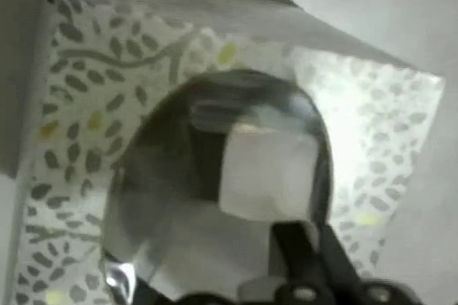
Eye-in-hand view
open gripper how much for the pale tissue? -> Around 2.5 centimeters
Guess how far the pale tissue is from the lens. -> Around 16.9 centimeters
